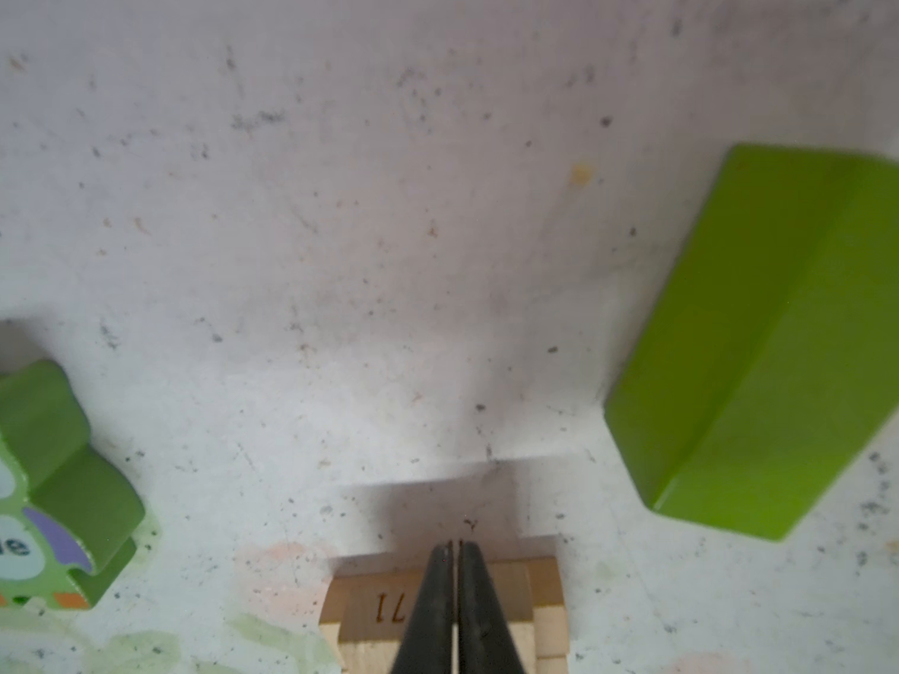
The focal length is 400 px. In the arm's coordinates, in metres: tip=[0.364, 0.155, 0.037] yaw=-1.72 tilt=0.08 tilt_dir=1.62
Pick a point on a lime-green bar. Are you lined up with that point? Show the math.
Lime-green bar: at (808, 343)
Spot straight below the gripper: (455, 487)
Gap right in the picture ≈ 0.053 m
Gap up in the picture ≈ 0.062 m
Picture right, in the arm's axes = (cos(yaw), sin(yaw)) = (cos(-1.72), sin(-1.72)) = (-0.149, -0.989)
Picture up, in the arm's axes = (-sin(yaw), cos(yaw)) = (0.989, -0.149)
Move = gap right × picture right + gap up × picture up = 0.053 × (-0.149, -0.989) + 0.062 × (0.989, -0.149) = (0.053, -0.062) m
Goal = tip + move = (0.364, 0.155) + (0.053, -0.062) = (0.417, 0.093) m
Length of the move = √(0.053² + (-0.062)²) = 0.082 m
Lined up (within 0.02 m)? 0.082 ≥ 0.02, so no
